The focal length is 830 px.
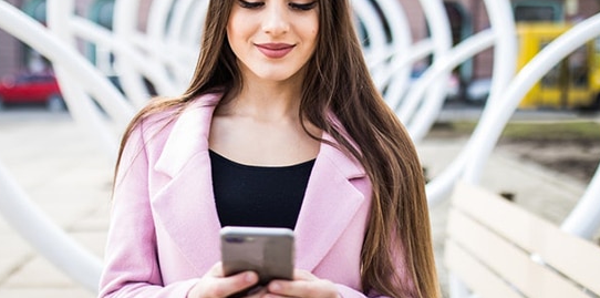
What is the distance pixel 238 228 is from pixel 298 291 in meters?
0.16

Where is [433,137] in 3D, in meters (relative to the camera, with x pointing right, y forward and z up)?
(2.09, 13.25, 0.18)

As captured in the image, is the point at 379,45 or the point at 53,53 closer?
the point at 53,53

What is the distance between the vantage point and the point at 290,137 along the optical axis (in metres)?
1.77

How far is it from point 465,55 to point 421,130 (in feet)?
3.49

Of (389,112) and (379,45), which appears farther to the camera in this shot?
(379,45)

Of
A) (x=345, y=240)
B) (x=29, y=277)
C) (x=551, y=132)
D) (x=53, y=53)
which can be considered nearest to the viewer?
(x=345, y=240)

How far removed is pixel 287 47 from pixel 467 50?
448 centimetres

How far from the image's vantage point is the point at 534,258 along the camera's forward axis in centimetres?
239

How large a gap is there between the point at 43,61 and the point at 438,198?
24.2m

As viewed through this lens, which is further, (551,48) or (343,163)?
(551,48)

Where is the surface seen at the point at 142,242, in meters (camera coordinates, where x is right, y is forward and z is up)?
(-0.32, 1.67, -0.19)

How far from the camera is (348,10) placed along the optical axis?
68.7 inches

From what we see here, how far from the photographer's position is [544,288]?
223cm

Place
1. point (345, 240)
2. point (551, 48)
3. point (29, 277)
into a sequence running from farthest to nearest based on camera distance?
point (29, 277), point (551, 48), point (345, 240)

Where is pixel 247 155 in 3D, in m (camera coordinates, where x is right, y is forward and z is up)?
(-0.11, 1.73, -0.01)

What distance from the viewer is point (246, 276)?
4.30 ft

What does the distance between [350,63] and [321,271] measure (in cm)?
45

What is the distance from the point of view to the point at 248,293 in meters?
1.36

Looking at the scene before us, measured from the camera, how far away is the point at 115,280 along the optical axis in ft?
5.35

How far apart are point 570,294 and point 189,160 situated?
1023 millimetres

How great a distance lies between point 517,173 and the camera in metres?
9.24

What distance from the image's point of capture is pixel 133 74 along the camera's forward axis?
5663mm
